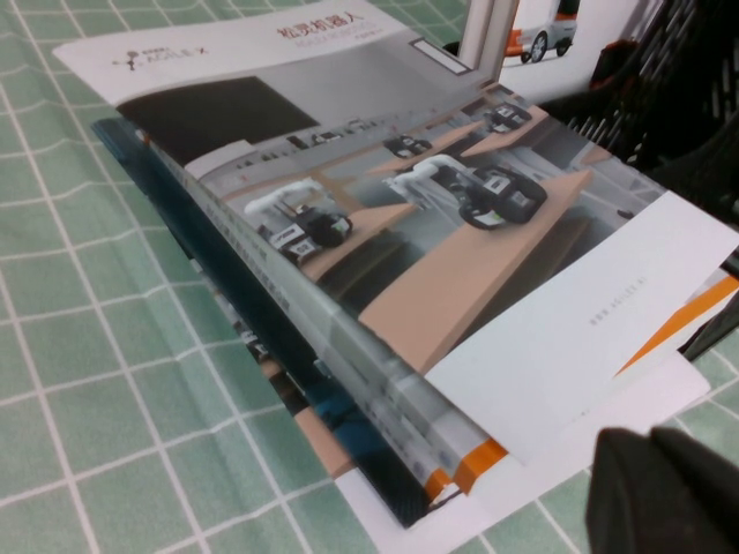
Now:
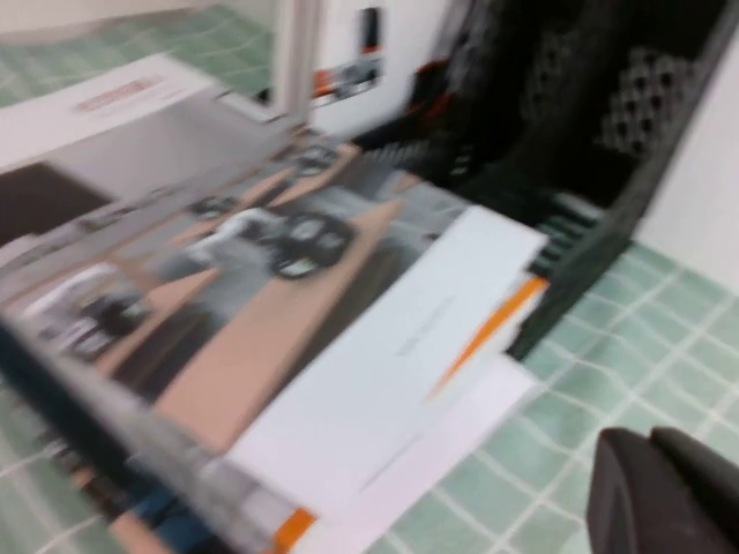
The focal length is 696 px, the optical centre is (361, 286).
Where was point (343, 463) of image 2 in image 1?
[533, 409]
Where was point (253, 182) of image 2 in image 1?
[444, 130]
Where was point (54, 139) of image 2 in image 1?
[265, 57]
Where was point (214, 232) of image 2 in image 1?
[408, 170]
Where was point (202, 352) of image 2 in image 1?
[400, 278]
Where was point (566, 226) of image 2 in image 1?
out of view
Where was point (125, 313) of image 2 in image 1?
[335, 226]
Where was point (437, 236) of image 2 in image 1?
[628, 214]
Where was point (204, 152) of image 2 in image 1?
[400, 93]
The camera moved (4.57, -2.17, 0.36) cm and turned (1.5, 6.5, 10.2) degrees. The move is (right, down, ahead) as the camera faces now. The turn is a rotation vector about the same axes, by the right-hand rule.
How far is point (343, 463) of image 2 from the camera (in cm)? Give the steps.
Same point in image 1: (533, 409)
Lens distortion: small
With the camera's turn undone = (533, 409) rotated by (-1.5, -6.5, -10.2) degrees = (472, 400)
Disparity in x = 472 − 343 = 129 px
Pixels from centre = 472 − 361 = 111 px
Depth = (focal length × move right − pixels from centre × move ahead) / disparity = (696 × 4.57 − 111 × 0.36) / 129 = (3180.72 − 39.96) / 129 = 3140.76 / 129 = 24.3 cm
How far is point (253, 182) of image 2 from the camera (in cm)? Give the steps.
Same point in image 1: (444, 130)
Lens distortion: small
With the camera's turn undone = (444, 130) rotated by (-1.5, -6.5, -10.2) degrees = (338, 145)
Disparity in x = 338 − 253 = 85 px
Pixels from centre = 338 − 361 = -23 px
Depth = (focal length × move right − pixels from centre × move ahead) / disparity = (696 × 4.57 − (-23) × 0.36) / 85 = (3180.72 − (-8.28)) / 85 = 3189 / 85 = 37.5 cm
